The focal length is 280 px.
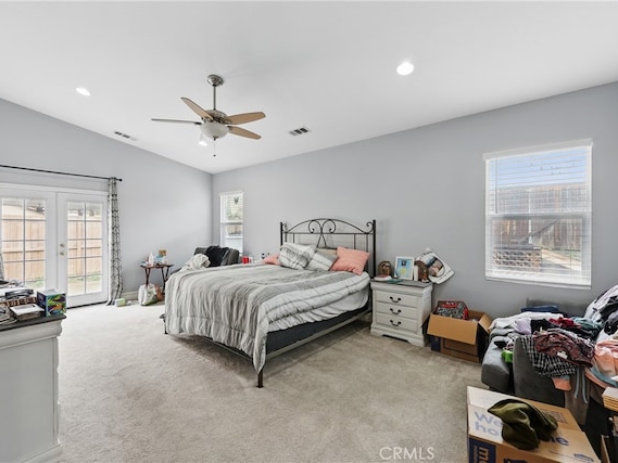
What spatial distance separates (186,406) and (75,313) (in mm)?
3713

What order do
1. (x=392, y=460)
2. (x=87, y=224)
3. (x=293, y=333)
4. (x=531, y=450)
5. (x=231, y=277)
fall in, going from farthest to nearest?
(x=87, y=224)
(x=231, y=277)
(x=293, y=333)
(x=392, y=460)
(x=531, y=450)

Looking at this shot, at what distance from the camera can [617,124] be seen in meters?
2.75

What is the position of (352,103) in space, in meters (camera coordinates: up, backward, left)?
(1.54, -3.42, -0.51)

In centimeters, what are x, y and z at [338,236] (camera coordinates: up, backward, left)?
(-9, -474, -48)

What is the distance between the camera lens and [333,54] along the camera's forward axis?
8.51ft

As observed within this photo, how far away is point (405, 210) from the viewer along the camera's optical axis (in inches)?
157

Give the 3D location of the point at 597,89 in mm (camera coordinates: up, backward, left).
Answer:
(1365, -2818, -2765)

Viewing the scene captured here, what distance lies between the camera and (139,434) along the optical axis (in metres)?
1.83

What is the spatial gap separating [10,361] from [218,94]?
3.10 m

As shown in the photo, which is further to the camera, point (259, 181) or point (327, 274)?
point (259, 181)

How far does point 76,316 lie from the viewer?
439 cm

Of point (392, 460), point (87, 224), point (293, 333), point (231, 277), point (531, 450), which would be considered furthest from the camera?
point (87, 224)

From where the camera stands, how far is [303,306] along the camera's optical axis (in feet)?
9.30

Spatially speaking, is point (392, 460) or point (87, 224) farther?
point (87, 224)

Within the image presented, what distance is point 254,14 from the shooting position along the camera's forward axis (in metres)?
2.22

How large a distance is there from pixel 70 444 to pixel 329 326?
2.34 m

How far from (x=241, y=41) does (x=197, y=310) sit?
8.80 feet

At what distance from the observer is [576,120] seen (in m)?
2.91

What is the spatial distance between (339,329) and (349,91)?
299 cm

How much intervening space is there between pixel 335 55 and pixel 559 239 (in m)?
2.93

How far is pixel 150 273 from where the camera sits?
5.80 meters
